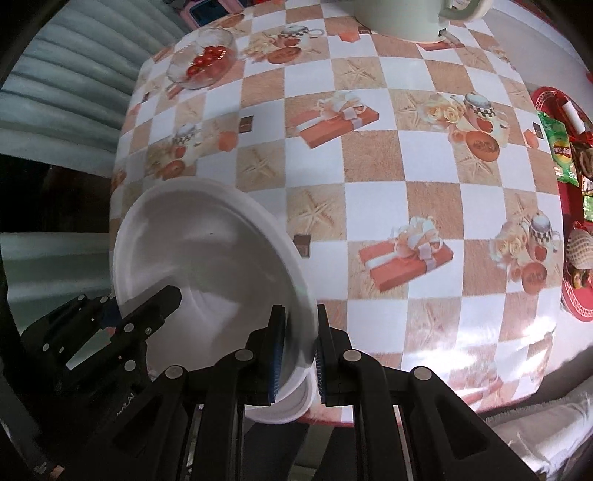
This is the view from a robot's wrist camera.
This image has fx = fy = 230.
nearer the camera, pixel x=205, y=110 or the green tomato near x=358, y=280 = not visible
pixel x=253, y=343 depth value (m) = 0.08
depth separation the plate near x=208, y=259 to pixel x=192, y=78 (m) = 0.09
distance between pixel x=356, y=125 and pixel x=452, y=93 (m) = 0.14
